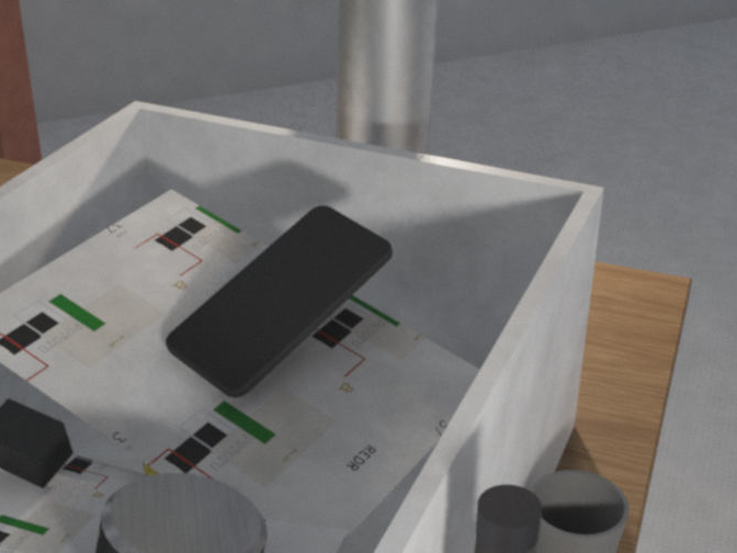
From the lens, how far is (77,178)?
0.915 meters

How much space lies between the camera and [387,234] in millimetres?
940

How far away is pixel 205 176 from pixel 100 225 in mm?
95

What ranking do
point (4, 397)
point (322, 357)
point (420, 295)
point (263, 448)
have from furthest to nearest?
point (420, 295), point (4, 397), point (322, 357), point (263, 448)

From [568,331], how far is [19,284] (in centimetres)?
38.6

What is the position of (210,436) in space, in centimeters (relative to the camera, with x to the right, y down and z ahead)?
(-9.8, 9.9, 72.7)

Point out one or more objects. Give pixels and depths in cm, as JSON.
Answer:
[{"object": "phone", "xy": [278, 300], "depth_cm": 78.2}, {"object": "block", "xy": [25, 442], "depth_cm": 67.0}]

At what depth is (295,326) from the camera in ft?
2.510

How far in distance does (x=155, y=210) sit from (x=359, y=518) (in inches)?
12.34

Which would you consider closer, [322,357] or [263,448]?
[263,448]

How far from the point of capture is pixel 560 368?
84.6 centimetres

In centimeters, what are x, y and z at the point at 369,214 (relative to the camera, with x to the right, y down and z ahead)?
(0.0, -5.0, 93.8)

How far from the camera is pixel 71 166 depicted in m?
0.905

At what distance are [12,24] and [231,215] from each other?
191.8 centimetres

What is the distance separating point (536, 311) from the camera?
0.715m

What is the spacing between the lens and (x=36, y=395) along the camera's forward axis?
92.5cm

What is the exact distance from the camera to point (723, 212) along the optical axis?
2.821 m

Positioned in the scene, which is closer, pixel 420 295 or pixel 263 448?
pixel 263 448
